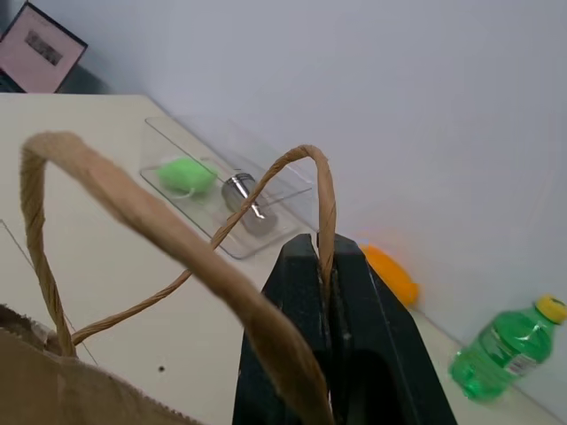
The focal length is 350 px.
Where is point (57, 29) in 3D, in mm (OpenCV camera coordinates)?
(-612, -504, 958)

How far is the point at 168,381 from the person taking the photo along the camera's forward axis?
13.07 inches

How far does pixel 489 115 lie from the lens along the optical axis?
0.452 meters

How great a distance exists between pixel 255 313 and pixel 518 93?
0.501 meters

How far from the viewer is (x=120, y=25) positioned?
2.742 ft

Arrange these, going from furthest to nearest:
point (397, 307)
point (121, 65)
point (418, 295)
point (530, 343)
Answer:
point (121, 65) → point (418, 295) → point (530, 343) → point (397, 307)

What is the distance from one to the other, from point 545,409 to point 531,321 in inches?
7.36

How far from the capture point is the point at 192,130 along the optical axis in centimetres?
68.8

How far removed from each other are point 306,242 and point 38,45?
1288 mm

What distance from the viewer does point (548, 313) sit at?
400 mm

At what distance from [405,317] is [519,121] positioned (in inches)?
18.94

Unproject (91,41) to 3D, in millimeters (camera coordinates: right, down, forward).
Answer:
(-503, -460, 934)

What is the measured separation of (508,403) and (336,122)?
0.476 meters

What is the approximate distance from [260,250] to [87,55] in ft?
2.740

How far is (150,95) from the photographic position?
843 millimetres

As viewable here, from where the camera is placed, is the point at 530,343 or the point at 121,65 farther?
the point at 121,65

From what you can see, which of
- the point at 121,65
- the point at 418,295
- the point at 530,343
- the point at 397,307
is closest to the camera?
the point at 397,307

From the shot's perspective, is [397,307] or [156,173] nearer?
[397,307]

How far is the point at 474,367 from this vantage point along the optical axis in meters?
0.459

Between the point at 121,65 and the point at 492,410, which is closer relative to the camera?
the point at 492,410

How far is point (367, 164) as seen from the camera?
0.560m

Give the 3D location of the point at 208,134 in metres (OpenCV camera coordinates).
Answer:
(-0.142, -0.159, 0.713)

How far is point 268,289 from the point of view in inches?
2.84
